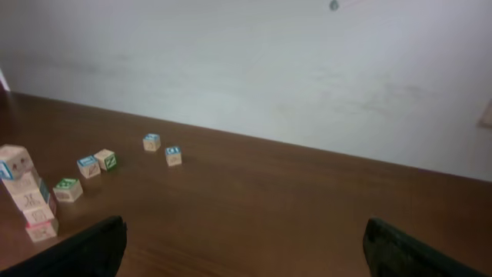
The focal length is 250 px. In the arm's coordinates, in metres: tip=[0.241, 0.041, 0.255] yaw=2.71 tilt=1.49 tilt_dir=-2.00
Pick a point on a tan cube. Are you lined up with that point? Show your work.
Tan cube: pixel (43, 231)
Spot straight below the gripper: below the picture
Gap right in the picture ≈ -0.294 m
Gap up in the picture ≈ 0.191 m
Picture right, in the arm's axes = (cos(yaw), sin(yaw)) = (cos(2.71), sin(2.71)) = (-0.908, 0.418)
Picture up, in the arm's axes = (-sin(yaw), cos(yaw)) = (-0.418, -0.908)
Move = gap right × picture right + gap up × picture up = -0.294 × (-0.908, 0.418) + 0.191 × (-0.418, -0.908) = (0.187, -0.296) m
Target = tip + move = (0.241, 0.041) + (0.187, -0.296) = (0.428, -0.255) m
Distance to move = √(0.187² + (-0.296)²) = 0.350 m
Lined up (within 0.02 m)? 0.350 ≥ 0.02, so no
